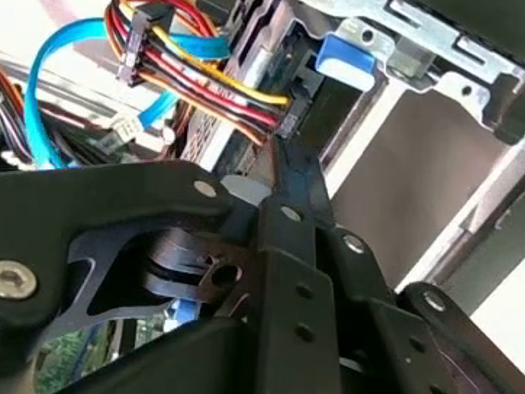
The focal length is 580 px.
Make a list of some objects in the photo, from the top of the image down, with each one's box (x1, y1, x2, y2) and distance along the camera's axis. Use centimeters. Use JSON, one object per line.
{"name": "blue flat cable", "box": [25, 19, 229, 169], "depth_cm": 17.5}
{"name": "blue plastic latch", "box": [315, 33, 377, 91], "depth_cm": 15.7}
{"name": "blue flat cable", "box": [138, 91, 177, 129], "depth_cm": 26.9}
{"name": "black cable bundle", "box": [45, 117, 110, 165], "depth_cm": 27.2}

